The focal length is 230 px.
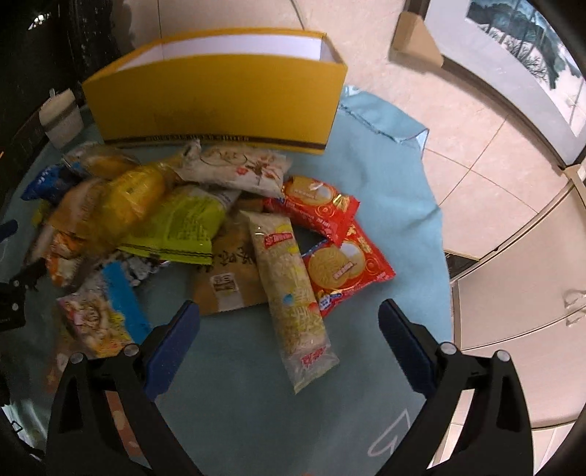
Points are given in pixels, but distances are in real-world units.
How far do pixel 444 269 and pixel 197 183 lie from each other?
249mm

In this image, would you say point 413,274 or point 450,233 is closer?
point 413,274

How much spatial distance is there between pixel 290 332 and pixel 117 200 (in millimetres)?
156

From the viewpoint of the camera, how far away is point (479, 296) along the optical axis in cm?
75.2

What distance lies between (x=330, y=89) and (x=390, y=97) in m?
0.285

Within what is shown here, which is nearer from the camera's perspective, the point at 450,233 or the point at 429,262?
the point at 429,262

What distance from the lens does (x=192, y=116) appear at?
0.209 metres

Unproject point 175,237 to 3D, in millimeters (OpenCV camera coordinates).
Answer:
(-78, -1, 140)

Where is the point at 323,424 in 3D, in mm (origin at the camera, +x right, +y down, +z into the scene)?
(24, 133, 120)

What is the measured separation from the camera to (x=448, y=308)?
17.1 cm

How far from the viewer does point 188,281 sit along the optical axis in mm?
168

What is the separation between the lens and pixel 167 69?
15.1 centimetres

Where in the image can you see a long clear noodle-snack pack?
(293, 292)

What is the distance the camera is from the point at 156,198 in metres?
0.160

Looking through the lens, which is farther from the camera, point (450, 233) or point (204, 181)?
point (450, 233)

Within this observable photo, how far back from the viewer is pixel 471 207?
0.552m

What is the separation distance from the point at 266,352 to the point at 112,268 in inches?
5.16

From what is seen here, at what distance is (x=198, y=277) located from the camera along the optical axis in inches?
6.10
